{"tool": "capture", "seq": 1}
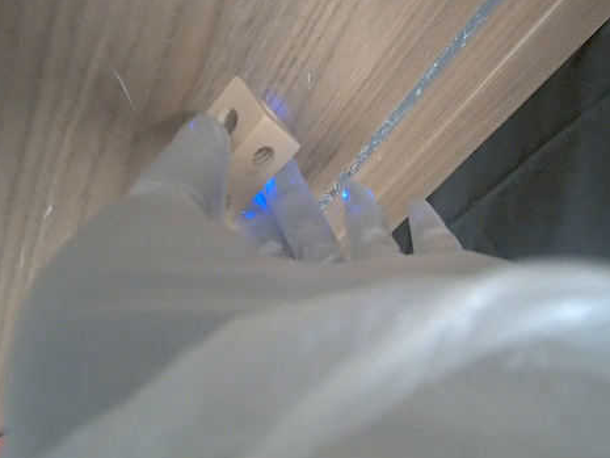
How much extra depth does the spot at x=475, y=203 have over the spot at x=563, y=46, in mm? ~105 millimeters
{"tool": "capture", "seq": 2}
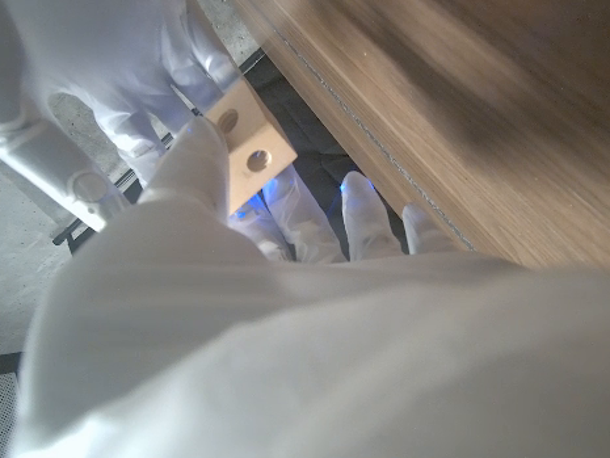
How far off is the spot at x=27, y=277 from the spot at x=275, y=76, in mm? ~1039 millimeters
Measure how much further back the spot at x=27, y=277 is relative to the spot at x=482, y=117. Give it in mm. ~899 millimeters
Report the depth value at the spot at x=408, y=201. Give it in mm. ~421 millimeters
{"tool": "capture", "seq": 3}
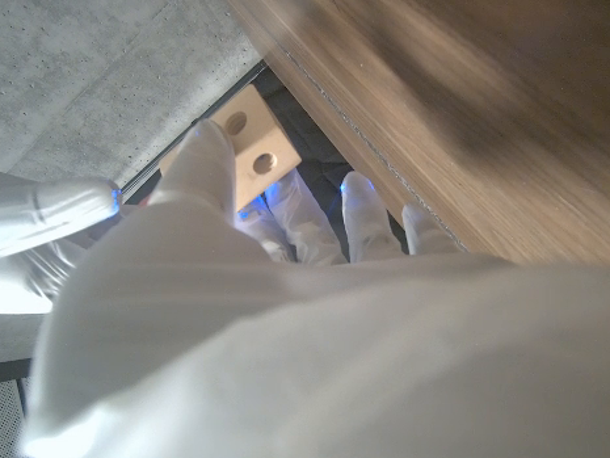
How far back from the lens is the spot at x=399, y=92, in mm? ~210 millimeters
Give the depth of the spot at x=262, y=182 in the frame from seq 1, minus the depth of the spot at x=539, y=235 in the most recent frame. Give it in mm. -29 millimeters
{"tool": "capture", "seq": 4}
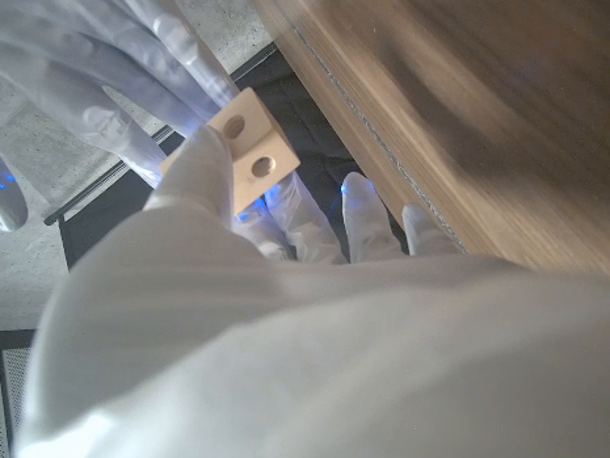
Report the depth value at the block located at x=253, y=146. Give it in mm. ~122 millimeters
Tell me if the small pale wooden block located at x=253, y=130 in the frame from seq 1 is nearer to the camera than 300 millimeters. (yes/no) Yes
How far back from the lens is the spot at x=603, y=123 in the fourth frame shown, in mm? ~81 millimeters
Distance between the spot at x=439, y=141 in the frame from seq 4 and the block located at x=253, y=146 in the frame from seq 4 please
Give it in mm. ~130 millimeters
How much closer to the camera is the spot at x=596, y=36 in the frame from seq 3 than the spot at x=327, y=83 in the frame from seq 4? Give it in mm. 351 millimeters
